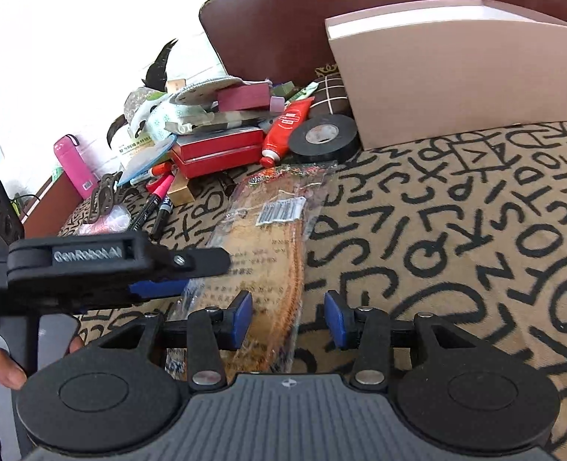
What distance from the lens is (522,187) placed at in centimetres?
15.7

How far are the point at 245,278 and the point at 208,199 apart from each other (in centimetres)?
19.1

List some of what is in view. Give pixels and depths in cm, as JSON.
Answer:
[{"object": "box", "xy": [448, 87], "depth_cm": 19.8}]

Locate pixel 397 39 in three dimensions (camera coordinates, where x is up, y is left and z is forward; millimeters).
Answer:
(159, -94, 177)

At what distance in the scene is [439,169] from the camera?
20.7 centimetres

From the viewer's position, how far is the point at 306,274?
7.42 inches

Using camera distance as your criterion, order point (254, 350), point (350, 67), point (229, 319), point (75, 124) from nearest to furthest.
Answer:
point (229, 319) → point (254, 350) → point (350, 67) → point (75, 124)

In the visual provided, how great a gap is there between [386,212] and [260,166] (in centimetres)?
18.2

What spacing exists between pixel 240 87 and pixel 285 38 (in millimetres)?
184

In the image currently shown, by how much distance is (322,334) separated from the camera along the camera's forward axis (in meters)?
0.15

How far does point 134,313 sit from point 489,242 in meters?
0.30

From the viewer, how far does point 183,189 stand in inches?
12.96

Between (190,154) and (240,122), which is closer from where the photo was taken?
(190,154)

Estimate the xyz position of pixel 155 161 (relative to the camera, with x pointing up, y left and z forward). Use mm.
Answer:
(77, 143, 282)

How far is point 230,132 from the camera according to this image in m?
0.31

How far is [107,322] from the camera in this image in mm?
240

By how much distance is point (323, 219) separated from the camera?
222 millimetres

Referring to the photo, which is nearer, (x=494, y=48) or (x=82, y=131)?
(x=494, y=48)
